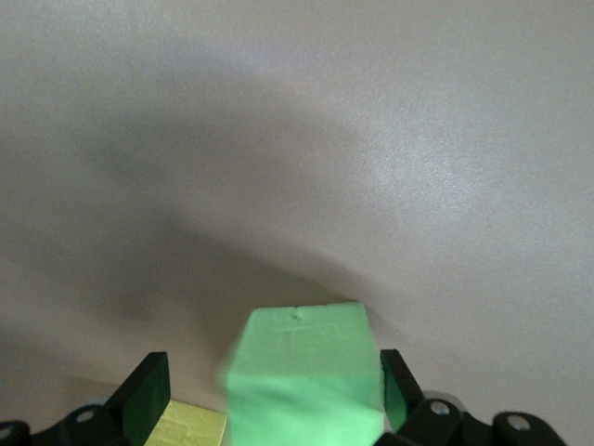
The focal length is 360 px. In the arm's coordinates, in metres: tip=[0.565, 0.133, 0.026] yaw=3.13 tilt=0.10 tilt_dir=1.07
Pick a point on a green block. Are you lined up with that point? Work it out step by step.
Green block: pixel (302, 373)
Going straight down, the gripper lands at: (275, 355)
Offset right in the image ≈ 0.013 m
Offset up in the image ≈ 0.011 m, after correcting for the viewing angle (in raw pixels, the point is below the landing spot)
Image right, in the arm's axes = (cos(yaw), sin(yaw)) = (cos(3.13), sin(3.13)) = (-1.000, 0.012)
Image up, in the arm's axes = (-sin(yaw), cos(yaw)) = (-0.012, -1.000)
Move = offset right · image right + offset up · image up = 0.013 · (-1.000, 0.012) + 0.011 · (-0.012, -1.000) = (-0.013, -0.011) m
Target = tip + move = (0.565, 0.133) + (-0.013, -0.011) = (0.552, 0.122) m
Length of the move = √((-0.013)² + (-0.011)²) = 0.017 m
Lined up (within 0.02 m)? 0.017 < 0.02, so yes
